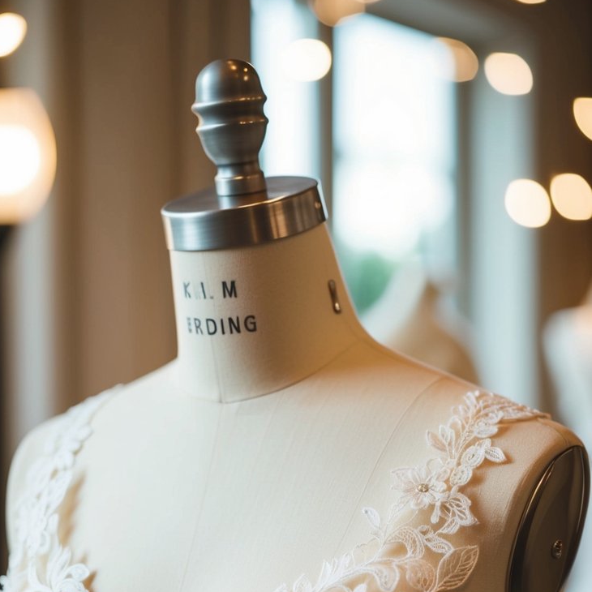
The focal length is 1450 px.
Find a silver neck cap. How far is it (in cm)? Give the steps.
Location: (238, 173)
Endpoints: (225, 60), (245, 243)
Apparent span = sqrt((245 - 225)**2 + (243 - 60)**2) = 184 px
Physical span ~ 11.8 cm
Depth = focal length * physical span / apparent span = 1450 * 11.8 / 184 = 93.0 cm
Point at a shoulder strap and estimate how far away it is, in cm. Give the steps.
Location: (51, 480)
Endpoints: (11, 567), (117, 383)
Apparent span = sqrt((117 - 11)**2 + (567 - 383)**2) = 212 px
Physical span ~ 15.4 cm
Depth = focal length * physical span / apparent span = 1450 * 15.4 / 212 = 105.3 cm
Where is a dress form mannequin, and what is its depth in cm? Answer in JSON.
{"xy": [263, 471], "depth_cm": 95.5}
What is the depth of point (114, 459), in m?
1.035
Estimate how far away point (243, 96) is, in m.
0.904
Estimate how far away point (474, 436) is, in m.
0.902
